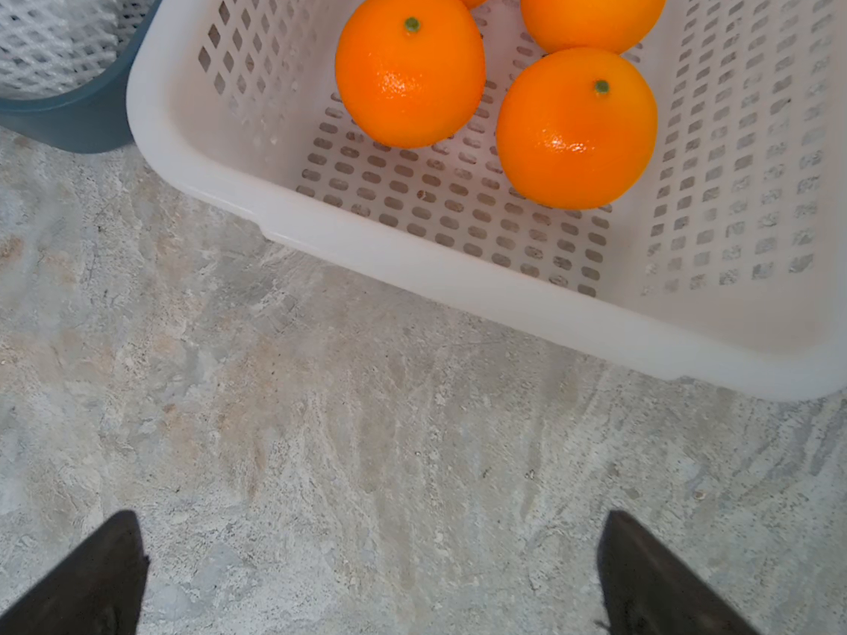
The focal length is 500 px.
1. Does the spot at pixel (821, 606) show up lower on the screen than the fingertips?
yes
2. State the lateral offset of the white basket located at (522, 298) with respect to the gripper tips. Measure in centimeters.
5.1 to the right
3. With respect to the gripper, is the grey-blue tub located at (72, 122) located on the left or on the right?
left
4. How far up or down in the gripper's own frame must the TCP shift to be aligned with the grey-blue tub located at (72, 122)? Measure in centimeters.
3.1 up
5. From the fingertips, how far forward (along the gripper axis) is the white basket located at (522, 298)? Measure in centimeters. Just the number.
7.8
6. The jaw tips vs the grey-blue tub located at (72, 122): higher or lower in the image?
lower
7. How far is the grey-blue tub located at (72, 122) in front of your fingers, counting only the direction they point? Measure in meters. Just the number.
0.172
